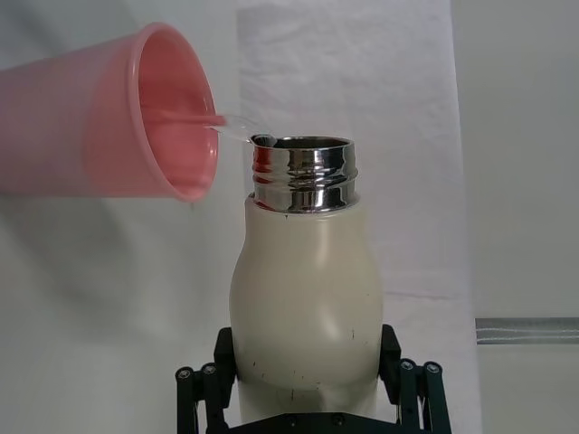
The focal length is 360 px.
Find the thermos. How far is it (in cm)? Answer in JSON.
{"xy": [305, 299], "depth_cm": 13.5}
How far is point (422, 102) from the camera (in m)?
0.515
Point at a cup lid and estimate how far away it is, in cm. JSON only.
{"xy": [118, 127], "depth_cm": 11.2}
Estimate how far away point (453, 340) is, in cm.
49.6
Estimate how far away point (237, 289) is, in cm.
14.7
